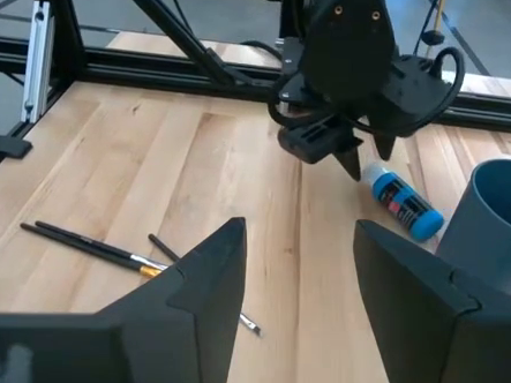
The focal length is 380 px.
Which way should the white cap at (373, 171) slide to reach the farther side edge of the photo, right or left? left
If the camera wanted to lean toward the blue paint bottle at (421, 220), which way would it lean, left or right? right
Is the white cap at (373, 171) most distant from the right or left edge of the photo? left
